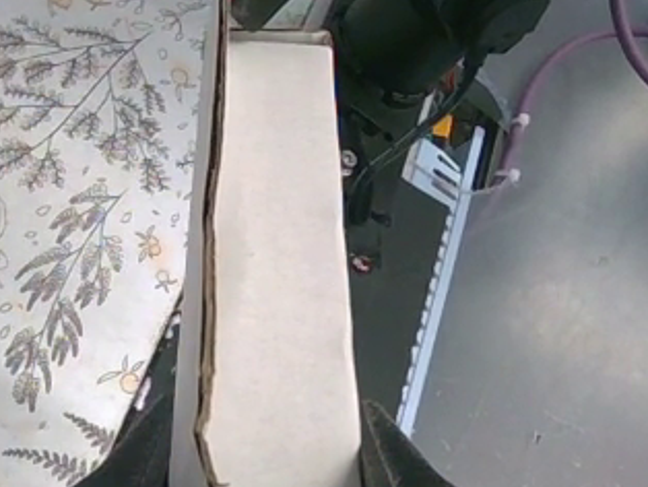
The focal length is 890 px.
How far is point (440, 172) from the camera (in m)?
0.504
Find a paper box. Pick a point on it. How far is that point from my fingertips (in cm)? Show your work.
Where the fingertips would meet: at (276, 412), depth ≈ 14.9 cm
Paper box: at (263, 461), depth ≈ 11.4 cm
Forward = object depth - fingertip depth = 11.4 - 14.9 = -3.5 cm
Right of the fingertips ≈ -0.1 cm
Down from the fingertips ≈ 0.2 cm
Total distance = sqrt(forward^2 + right^2 + down^2) = sqrt((-3.5)^2 + (-0.1)^2 + 0.2^2) = 3.5 cm
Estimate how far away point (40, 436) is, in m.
0.341
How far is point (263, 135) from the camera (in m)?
0.159
